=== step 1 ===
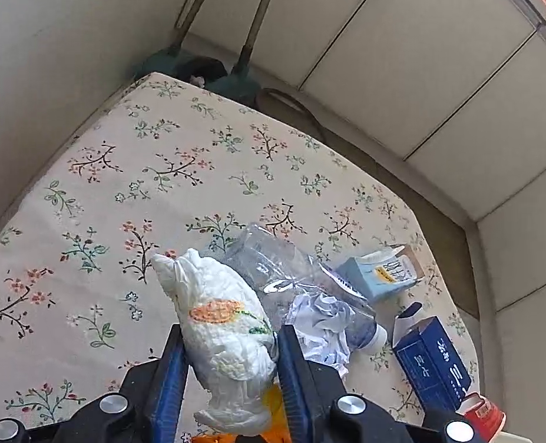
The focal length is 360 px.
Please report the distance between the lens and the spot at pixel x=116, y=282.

26.4cm

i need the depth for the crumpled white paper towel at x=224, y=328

10.5cm

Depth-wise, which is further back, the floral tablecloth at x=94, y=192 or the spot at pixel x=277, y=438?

the floral tablecloth at x=94, y=192

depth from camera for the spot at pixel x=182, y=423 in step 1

23.1cm

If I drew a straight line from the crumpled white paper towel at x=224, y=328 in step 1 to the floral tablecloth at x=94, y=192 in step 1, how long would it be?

24.8cm

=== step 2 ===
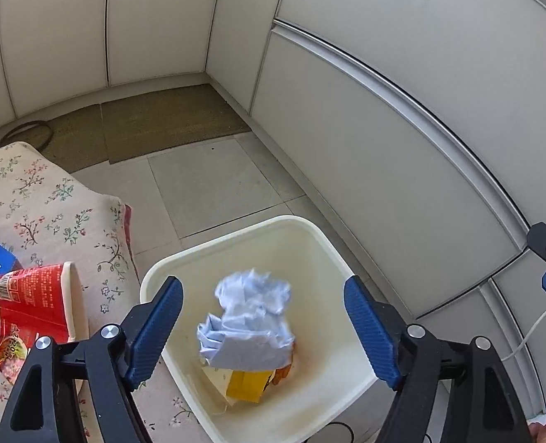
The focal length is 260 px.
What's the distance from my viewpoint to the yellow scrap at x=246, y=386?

33.6cm

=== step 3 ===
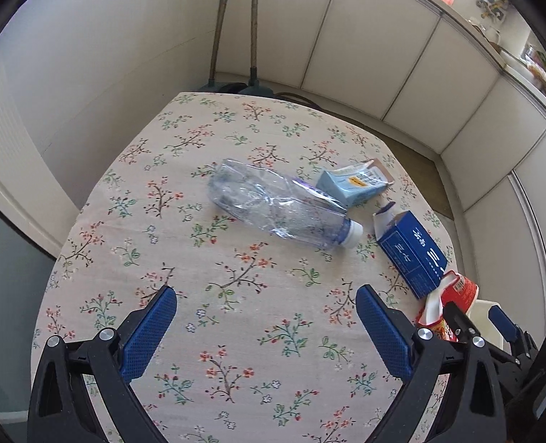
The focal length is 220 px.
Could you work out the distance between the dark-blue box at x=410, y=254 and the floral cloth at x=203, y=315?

25.6cm

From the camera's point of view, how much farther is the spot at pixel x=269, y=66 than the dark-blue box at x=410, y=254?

50.7cm

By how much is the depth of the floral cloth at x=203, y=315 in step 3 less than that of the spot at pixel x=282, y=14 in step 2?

28.0cm

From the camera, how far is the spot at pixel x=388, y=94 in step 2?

37.3cm

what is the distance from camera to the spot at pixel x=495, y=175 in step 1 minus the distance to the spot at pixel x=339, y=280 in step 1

70.8cm

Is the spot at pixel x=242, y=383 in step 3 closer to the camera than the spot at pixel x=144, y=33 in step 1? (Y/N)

Y

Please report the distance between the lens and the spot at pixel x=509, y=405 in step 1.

72.5cm

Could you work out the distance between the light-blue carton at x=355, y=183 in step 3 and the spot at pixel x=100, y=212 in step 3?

33.0cm

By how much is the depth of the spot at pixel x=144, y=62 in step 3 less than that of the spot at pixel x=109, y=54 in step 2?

23.2cm

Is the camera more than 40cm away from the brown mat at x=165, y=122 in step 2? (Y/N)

Y

